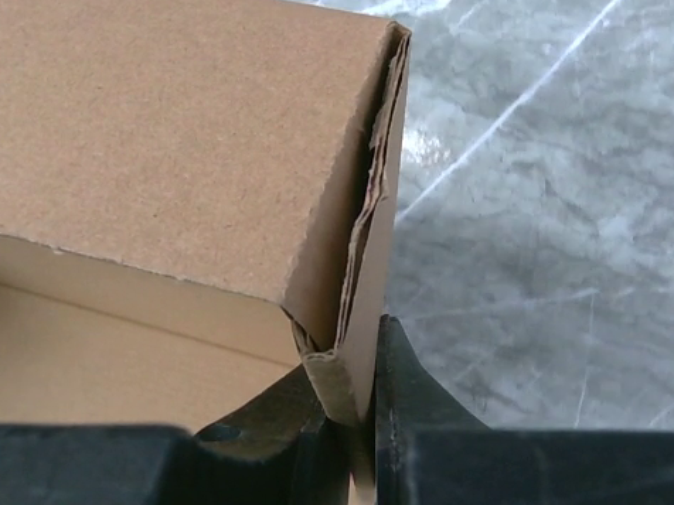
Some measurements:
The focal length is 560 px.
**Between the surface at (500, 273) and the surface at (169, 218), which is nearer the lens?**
surface at (169, 218)

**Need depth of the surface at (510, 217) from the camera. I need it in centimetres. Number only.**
24.5

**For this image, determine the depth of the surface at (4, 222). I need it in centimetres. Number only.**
7.7

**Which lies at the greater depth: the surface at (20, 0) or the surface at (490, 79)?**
surface at (490, 79)

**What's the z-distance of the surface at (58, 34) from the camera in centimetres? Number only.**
9.4

